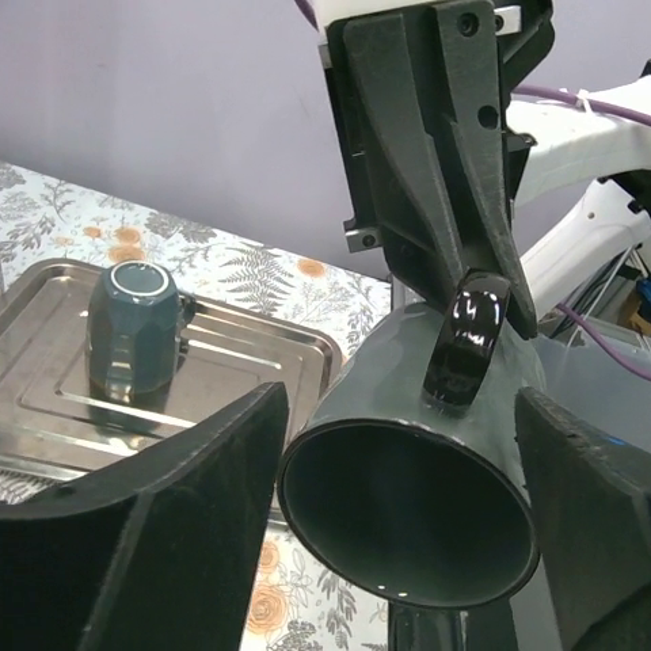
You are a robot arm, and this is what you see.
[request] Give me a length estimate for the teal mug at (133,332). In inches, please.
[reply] 5.4 in
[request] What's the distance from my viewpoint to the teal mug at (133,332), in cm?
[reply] 46.4 cm
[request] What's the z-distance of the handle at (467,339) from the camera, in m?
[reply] 0.144 m
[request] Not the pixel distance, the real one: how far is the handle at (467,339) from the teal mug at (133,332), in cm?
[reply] 40.9 cm
